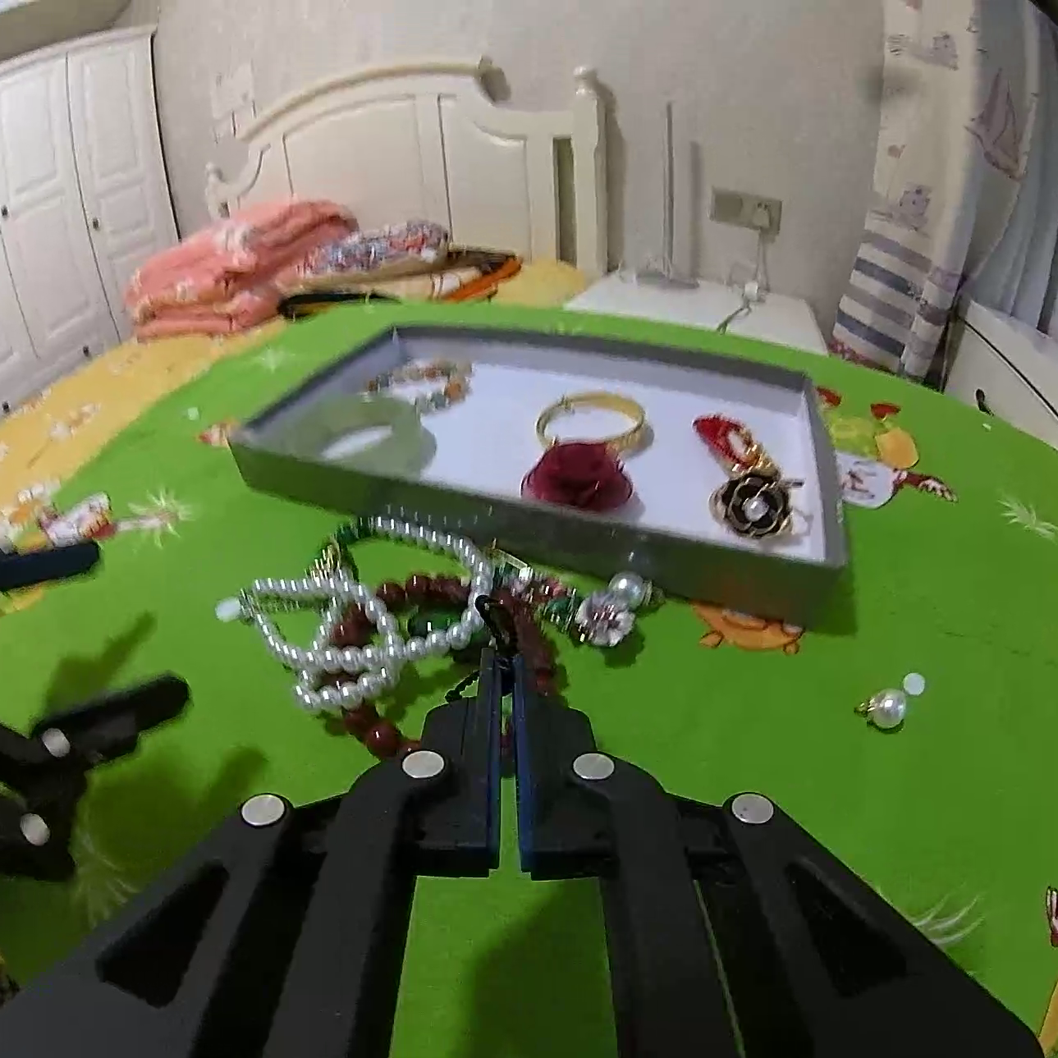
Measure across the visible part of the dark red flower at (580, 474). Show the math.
Physical span ≈ 4.2 cm
Endpoints: (535, 464), (631, 485)
Span in the image = sqrt((631 - 535)^2 + (485 - 464)^2) = 98 px
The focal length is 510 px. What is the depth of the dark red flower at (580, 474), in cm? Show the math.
Distance from the camera = focal length * physical span / span in the image = 510 * 4.2 / 98 = 21.9 cm
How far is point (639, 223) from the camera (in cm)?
106.2
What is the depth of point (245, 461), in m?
0.246
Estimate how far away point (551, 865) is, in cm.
6.5
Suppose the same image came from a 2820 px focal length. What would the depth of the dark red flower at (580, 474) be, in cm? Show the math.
Distance from the camera = focal length * physical span / span in the image = 2820 * 4.2 / 98 = 120.9 cm
